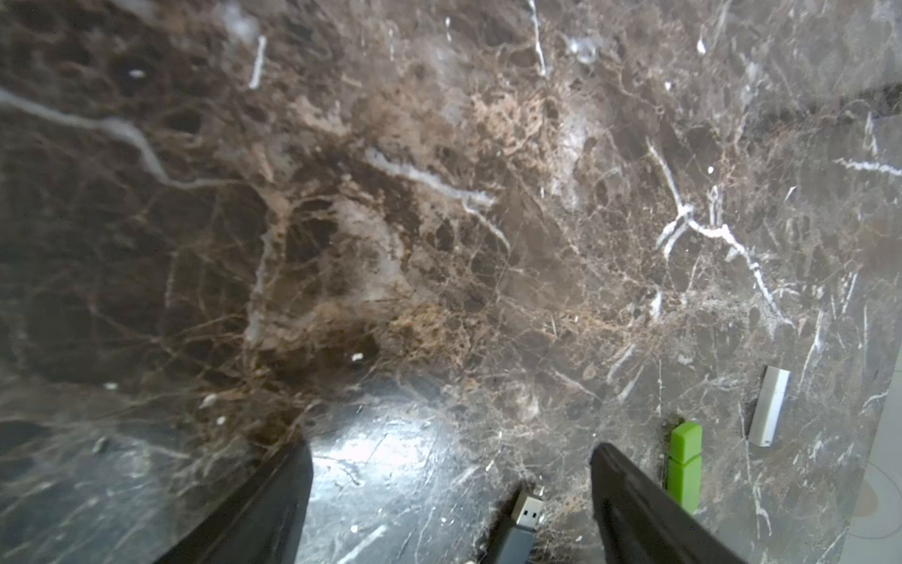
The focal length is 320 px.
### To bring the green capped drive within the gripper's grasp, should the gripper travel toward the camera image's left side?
No.

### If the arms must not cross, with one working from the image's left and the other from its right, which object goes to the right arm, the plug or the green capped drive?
The green capped drive.

